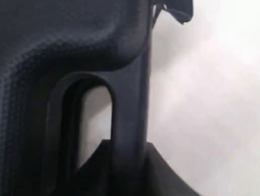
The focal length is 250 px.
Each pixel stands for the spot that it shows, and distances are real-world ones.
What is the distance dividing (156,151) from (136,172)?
1.6 centimetres

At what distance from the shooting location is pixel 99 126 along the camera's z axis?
171 millimetres

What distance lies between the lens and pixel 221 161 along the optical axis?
7.00 inches

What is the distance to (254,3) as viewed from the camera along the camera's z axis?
19.1cm

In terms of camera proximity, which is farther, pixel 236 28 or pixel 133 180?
pixel 236 28

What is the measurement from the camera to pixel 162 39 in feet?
0.60

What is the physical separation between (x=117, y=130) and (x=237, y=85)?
0.12 metres

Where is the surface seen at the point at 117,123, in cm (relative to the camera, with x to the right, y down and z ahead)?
(-0.5, 1.0, 9.7)

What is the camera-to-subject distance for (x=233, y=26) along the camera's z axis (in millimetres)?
189

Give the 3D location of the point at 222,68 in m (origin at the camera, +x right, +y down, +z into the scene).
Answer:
(0.067, -0.021, 0.184)

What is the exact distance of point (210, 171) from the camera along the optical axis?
177 mm

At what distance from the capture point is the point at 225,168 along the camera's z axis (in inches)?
6.99

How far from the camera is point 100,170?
0.286 ft

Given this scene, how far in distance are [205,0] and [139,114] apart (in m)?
0.13

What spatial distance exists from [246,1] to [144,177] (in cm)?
16.1

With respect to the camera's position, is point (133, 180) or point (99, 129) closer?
point (133, 180)

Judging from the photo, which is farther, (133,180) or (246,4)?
(246,4)
